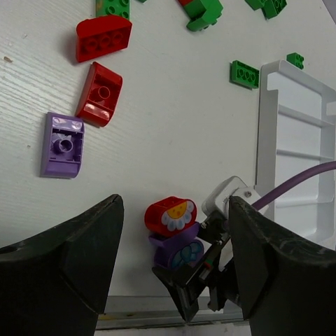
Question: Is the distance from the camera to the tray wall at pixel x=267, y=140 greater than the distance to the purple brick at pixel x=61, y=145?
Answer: yes

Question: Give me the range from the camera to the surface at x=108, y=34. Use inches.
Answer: It's roughly 11 inches from the lens.

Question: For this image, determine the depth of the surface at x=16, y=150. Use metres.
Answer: About 0.27 metres from the camera.

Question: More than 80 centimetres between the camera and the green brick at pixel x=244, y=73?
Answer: no

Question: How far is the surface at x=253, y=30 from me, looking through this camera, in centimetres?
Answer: The camera is 48 centimetres from the surface at x=253, y=30.

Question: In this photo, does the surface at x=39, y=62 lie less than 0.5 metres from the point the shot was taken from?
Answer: yes

